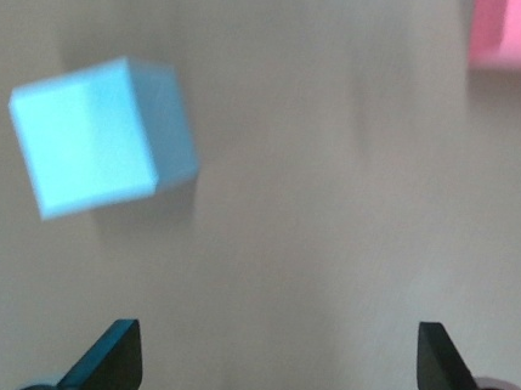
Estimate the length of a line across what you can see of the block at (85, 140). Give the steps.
Physical size ≈ 8.4 cm
Endpoints: (25, 157), (185, 112)
Apparent size = √((185 - 25)² + (157 - 112)²) = 166 px
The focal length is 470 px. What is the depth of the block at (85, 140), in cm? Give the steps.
Distance = focal length · physical size / apparent size = 470 · 8.4 / 166 = 23.8 cm
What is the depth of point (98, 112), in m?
0.216
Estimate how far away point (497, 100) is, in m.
0.258
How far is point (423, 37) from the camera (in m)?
0.257
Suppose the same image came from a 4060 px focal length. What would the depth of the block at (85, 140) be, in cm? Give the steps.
Distance = focal length · physical size / apparent size = 4060 · 8.4 / 166 = 205.4 cm
